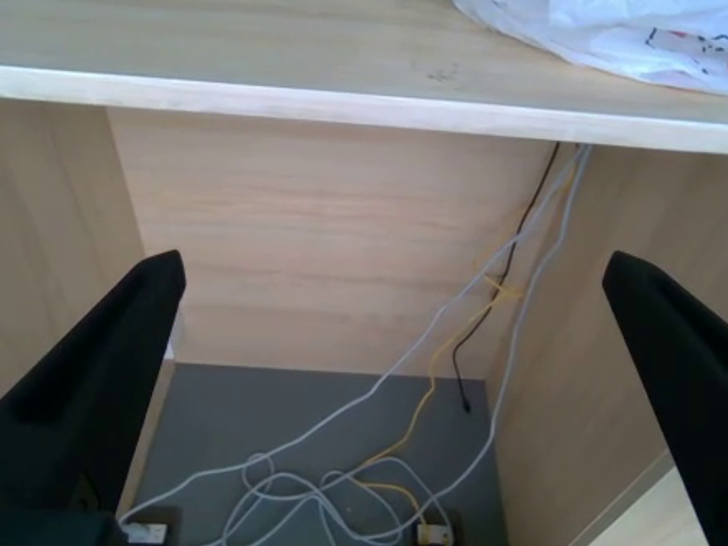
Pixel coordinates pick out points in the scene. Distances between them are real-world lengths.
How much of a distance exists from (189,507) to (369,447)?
390 millimetres

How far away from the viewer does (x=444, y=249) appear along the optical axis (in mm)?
1038

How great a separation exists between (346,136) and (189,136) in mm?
253

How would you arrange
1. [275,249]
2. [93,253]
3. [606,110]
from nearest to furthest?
[606,110] → [93,253] → [275,249]

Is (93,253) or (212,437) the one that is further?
(212,437)

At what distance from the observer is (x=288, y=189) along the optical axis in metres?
0.952

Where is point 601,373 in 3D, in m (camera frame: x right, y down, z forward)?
(0.334, 0.142, 0.766)

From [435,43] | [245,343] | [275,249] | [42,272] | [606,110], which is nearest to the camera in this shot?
[606,110]

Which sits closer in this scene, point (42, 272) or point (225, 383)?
point (42, 272)

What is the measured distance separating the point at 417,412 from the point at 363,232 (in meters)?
0.475

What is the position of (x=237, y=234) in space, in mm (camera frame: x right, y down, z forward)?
(-234, -70, 1024)

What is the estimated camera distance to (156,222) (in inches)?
39.70

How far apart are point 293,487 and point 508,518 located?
44.0 centimetres

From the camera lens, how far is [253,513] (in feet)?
3.561

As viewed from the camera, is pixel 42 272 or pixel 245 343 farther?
pixel 245 343

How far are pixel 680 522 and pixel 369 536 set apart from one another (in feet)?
1.881

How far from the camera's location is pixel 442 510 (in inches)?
43.65

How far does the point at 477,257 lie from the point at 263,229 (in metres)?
0.405

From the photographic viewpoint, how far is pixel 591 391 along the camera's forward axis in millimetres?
789

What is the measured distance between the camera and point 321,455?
46.13 inches

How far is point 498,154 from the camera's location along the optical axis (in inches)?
35.23

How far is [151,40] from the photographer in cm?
30.1

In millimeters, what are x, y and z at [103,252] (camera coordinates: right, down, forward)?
(-418, -32, 881)
